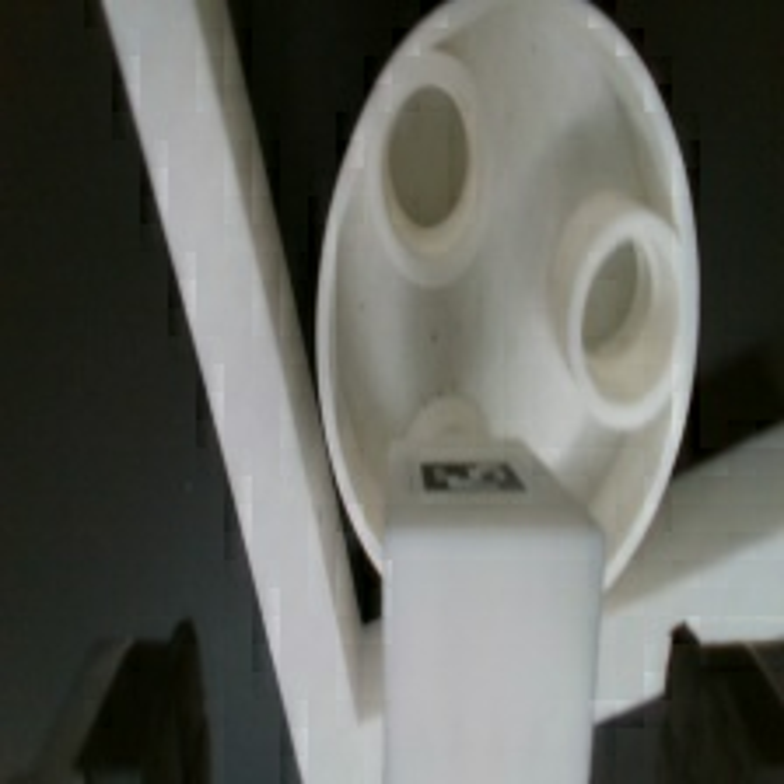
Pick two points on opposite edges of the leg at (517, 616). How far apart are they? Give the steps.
True span ≈ 3.4 cm
Edges: (386, 616), (596, 616)
Apparent span = 596 − 386 = 210 px
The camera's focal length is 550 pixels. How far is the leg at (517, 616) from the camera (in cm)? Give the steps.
Distance from the camera = focal length × true span / apparent span = 550 × 3.4 / 210 = 8.9 cm
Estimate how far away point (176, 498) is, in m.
0.186
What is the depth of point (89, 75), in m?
0.158
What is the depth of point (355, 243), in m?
0.162
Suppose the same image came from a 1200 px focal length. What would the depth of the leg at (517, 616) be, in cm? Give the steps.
Distance from the camera = focal length × true span / apparent span = 1200 × 3.4 / 210 = 19.4 cm
